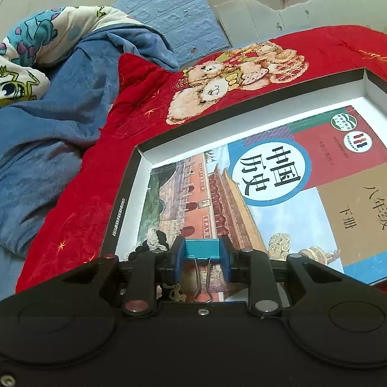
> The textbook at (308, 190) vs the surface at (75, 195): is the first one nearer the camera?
yes
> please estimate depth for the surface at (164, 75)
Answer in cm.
about 56.8 centimetres
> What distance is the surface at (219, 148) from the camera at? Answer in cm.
about 25.1 centimetres
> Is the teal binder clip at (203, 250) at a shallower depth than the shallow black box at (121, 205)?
yes
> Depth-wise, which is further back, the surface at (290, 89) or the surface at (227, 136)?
the surface at (227, 136)
